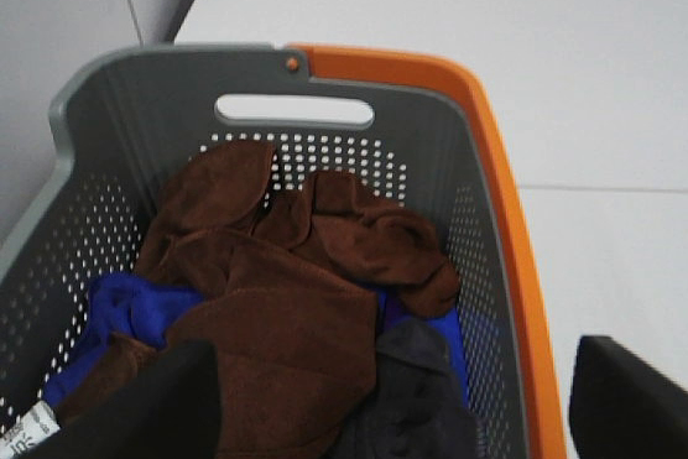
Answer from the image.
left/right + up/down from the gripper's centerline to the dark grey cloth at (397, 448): The move is 0.5 centimetres to the right and 15.7 centimetres down.
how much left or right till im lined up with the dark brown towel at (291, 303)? Roughly 5.8 centimetres to the left for the dark brown towel at (291, 303).
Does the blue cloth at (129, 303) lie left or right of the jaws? Should be left.
